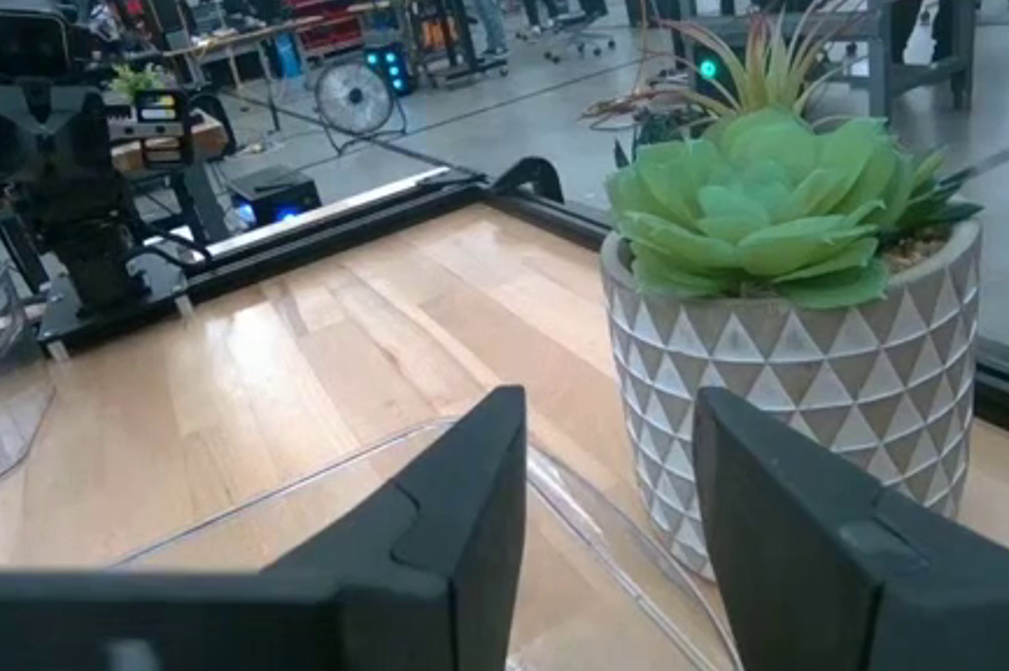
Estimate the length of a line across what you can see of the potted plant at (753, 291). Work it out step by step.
Real size ~ 11.3 cm
Endpoints: (610, 311), (975, 262)
Size in pixels = sqrt((975 - 610)**2 + (311 - 262)**2) = 368 px
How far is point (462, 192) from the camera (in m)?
0.819
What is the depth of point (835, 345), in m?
0.224
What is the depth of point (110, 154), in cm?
52.2
